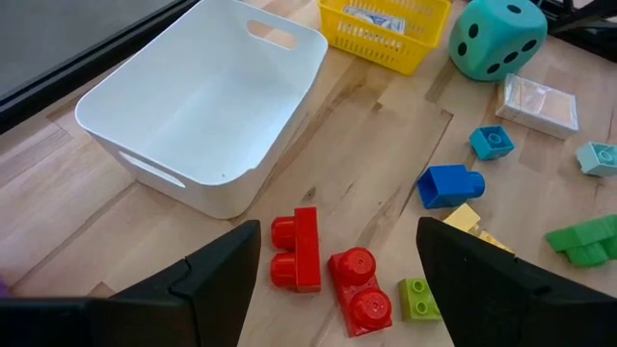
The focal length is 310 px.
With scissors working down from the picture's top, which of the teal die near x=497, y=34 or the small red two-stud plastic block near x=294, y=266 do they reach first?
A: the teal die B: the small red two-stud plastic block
A: the teal die
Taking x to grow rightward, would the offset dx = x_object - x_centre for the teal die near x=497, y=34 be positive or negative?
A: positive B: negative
A: positive
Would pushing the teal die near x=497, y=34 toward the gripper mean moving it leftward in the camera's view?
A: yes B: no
A: yes
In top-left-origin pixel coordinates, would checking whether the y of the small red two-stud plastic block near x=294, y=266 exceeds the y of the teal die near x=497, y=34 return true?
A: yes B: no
A: yes
